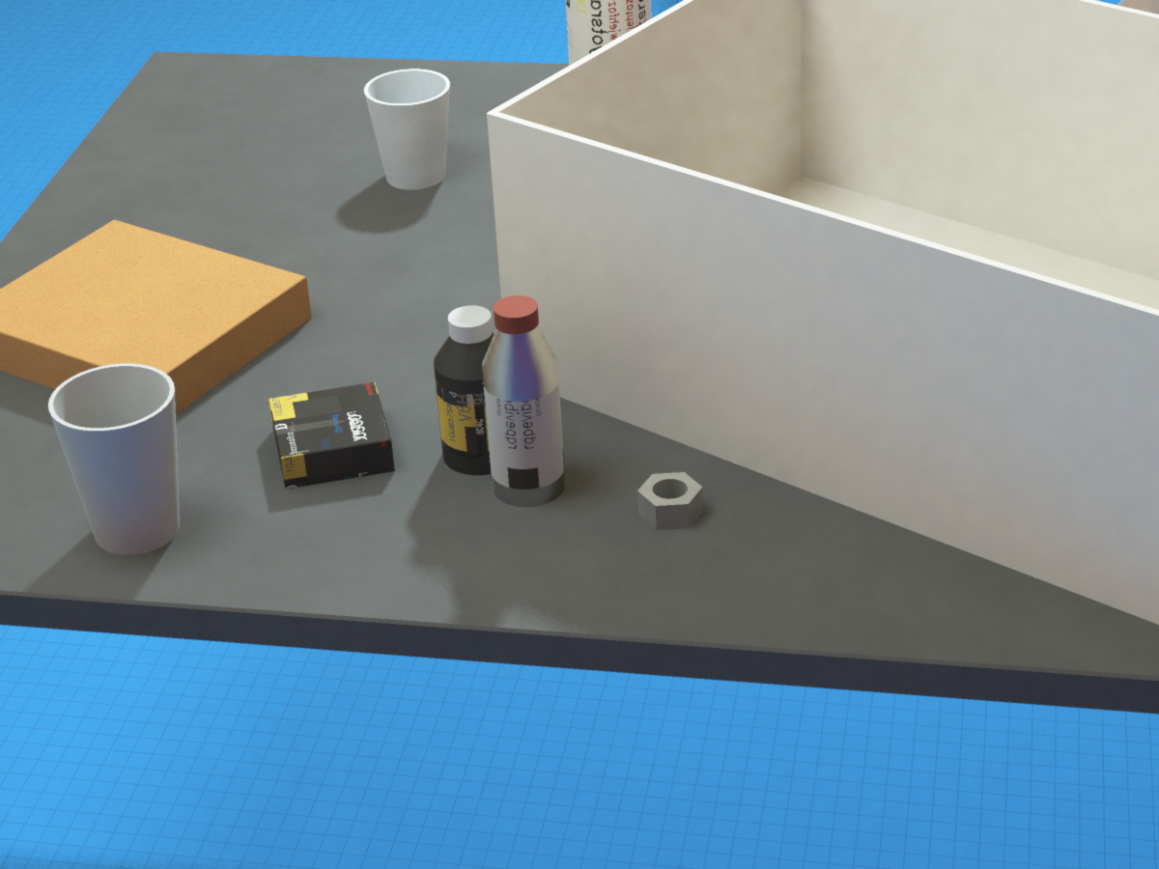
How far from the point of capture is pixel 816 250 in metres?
1.47

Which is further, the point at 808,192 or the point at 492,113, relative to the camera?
the point at 808,192

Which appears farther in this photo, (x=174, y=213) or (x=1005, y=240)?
(x=174, y=213)

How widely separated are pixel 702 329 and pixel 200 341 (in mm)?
400

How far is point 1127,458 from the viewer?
1.39 metres

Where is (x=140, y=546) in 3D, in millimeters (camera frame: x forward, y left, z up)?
(1549, 301, -77)

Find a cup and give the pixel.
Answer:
(122, 457)

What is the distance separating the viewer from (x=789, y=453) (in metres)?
1.57

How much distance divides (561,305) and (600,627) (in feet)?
0.94

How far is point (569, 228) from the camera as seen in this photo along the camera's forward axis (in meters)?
1.60

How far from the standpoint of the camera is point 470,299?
182.4 cm

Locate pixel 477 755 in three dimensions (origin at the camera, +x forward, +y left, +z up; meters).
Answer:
(2.465, 0.111, -0.350)

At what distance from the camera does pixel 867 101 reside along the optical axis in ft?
6.19

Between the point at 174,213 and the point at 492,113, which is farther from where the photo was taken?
the point at 174,213

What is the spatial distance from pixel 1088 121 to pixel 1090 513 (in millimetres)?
451

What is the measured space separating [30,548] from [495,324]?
1.183 feet

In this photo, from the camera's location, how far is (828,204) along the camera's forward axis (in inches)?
75.74

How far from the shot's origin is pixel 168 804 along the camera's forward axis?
2424 millimetres
